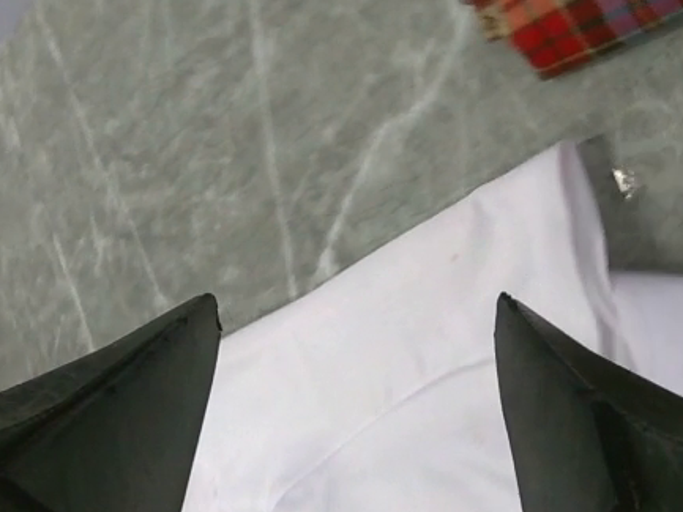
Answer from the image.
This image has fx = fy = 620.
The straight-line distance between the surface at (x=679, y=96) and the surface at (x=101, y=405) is 19.7 cm.
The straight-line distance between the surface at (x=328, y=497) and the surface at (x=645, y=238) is 21.4 cm.
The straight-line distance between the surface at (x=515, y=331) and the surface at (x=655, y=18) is 12.0 cm.
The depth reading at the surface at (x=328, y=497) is 33.4 cm.
